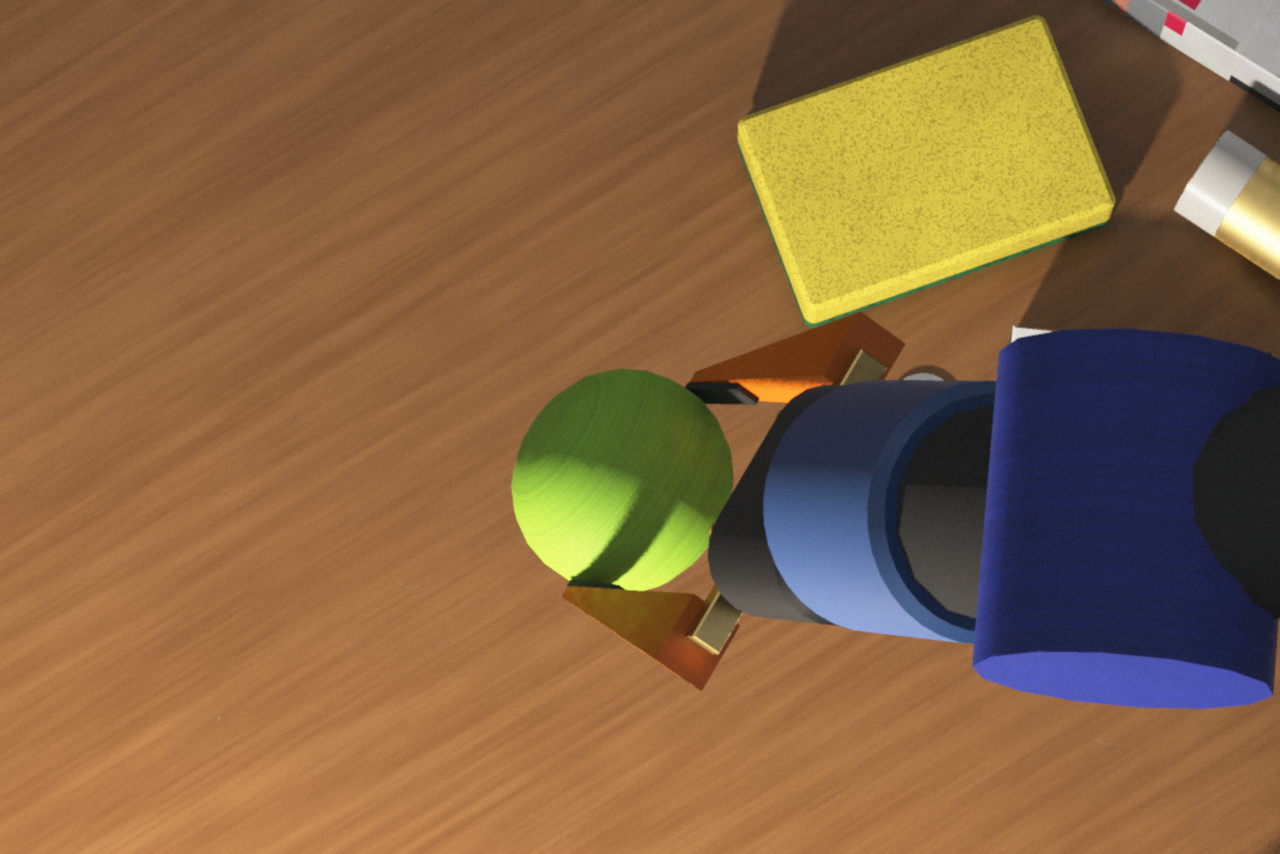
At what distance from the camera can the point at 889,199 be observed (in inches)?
67.13

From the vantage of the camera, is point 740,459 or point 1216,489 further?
point 740,459

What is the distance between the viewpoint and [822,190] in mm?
1706

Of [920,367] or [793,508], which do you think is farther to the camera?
[920,367]

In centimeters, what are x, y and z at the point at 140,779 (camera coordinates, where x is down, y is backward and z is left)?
(11.9, -169.1, 16.9)

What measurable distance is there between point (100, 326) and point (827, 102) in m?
0.26

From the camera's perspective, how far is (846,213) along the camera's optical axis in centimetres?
170.4

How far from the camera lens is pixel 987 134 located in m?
1.71

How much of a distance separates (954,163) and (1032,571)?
0.64 m

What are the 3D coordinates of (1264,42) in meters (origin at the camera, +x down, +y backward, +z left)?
(-0.131, -1.710, -0.213)

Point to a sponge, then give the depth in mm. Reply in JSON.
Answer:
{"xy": [925, 171], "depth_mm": 1707}

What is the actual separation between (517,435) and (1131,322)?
0.21 meters

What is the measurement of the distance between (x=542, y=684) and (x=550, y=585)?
34 mm

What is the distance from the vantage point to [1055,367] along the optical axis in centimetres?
108.7

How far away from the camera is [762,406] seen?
1717 millimetres

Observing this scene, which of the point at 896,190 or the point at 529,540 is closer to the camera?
the point at 529,540

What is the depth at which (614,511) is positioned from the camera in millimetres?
1338

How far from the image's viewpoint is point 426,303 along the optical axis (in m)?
1.73
